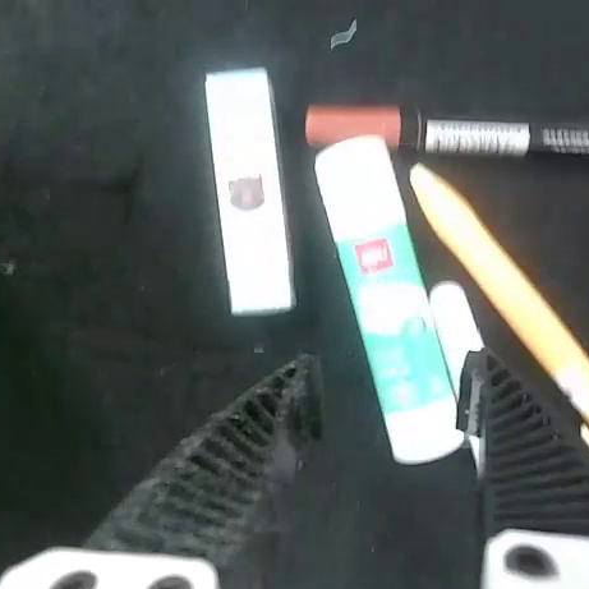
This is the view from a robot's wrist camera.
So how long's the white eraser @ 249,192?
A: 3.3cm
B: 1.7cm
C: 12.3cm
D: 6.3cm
D: 6.3cm
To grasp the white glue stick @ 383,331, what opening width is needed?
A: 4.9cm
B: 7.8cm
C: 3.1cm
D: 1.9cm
D: 1.9cm
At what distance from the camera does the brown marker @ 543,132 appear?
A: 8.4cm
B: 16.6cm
B: 16.6cm
